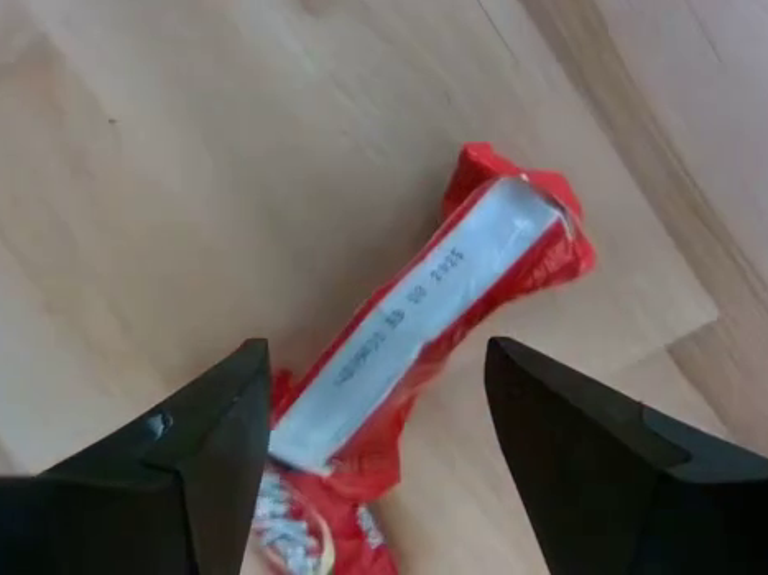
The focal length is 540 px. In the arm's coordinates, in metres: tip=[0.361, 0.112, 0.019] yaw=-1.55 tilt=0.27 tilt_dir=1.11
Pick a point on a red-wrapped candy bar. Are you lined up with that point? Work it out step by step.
Red-wrapped candy bar: pixel (431, 335)
Going straight down, the gripper lands at: (394, 366)
Gap right in the image ≈ 0.007 m
Gap up in the image ≈ 0.009 m
Image right, in the arm's axes = (cos(yaw), sin(yaw)) = (cos(-1.55), sin(-1.55)) = (0.021, -1.000)
Image up, in the arm's axes = (-sin(yaw), cos(yaw)) = (1.000, 0.021)
Move = gap right × image right + gap up × image up = 0.007 × (0.021, -1.000) + 0.009 × (1.000, 0.021) = (0.009, -0.007) m
New position = tip + move = (0.361, 0.112) + (0.009, -0.007) = (0.370, 0.105) m
Distance to move = √(0.009² + (-0.007)²) = 0.011 m
Lined up (within 0.02 m)? 0.011 < 0.02, so yes
